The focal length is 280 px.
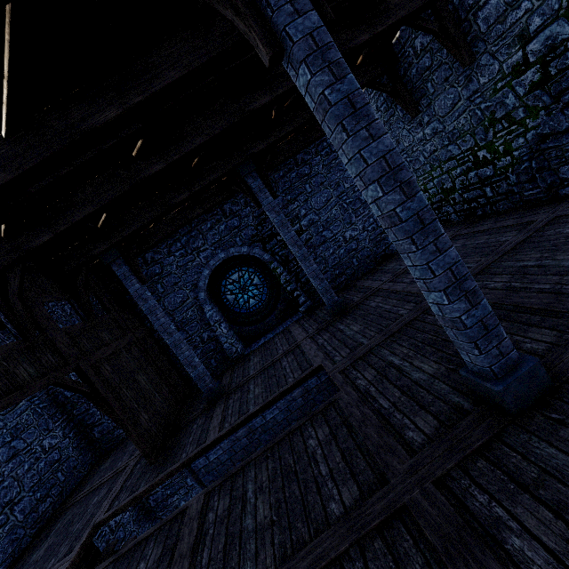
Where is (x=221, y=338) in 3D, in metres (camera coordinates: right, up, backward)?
(-2.44, -2.09, -11.08)

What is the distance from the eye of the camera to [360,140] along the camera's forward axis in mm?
2561

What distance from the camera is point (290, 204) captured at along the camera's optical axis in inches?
449

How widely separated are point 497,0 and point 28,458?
1669 centimetres

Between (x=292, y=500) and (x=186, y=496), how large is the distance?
1063cm

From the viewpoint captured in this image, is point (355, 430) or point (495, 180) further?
point (495, 180)

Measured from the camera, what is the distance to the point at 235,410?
717 centimetres

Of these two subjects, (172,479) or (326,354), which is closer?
(326,354)

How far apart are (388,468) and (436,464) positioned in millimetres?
524

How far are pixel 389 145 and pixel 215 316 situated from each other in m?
9.54

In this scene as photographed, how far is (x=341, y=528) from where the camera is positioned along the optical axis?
2820mm

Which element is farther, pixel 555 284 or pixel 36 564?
pixel 36 564

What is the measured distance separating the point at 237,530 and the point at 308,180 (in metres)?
10.8

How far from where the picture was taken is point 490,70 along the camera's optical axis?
6.68 meters

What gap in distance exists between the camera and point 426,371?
4.20 metres

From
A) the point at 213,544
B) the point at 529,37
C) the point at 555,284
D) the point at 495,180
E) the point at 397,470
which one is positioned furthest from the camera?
the point at 495,180

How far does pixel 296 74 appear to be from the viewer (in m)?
2.66

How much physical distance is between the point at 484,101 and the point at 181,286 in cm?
1093

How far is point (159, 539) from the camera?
4.42 meters

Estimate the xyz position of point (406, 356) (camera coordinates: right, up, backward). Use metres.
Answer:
(2.07, -1.21, -4.83)

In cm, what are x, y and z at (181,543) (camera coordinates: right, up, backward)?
(-144, -363, -399)

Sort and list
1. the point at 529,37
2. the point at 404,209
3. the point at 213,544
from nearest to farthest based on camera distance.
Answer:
the point at 404,209, the point at 213,544, the point at 529,37

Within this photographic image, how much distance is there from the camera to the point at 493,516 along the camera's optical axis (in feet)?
7.30
